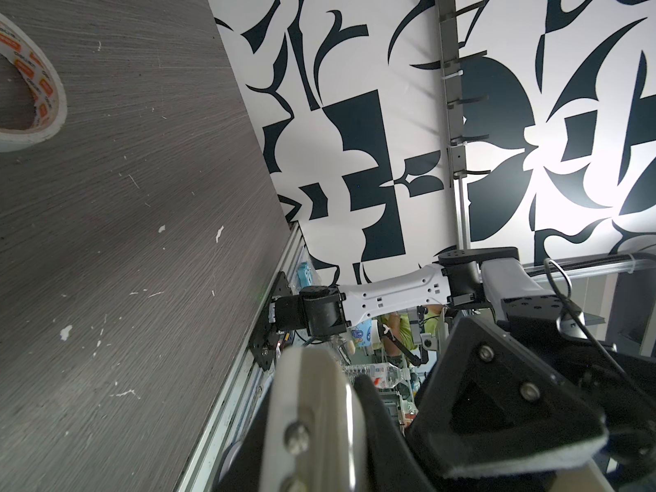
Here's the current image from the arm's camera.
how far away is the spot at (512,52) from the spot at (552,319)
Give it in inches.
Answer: 22.5 inches
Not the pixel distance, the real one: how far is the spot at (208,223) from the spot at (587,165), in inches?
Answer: 32.7 inches
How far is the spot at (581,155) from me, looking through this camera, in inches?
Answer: 25.3 inches
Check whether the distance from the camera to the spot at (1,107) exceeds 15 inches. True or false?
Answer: false
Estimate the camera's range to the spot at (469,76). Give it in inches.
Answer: 23.2 inches
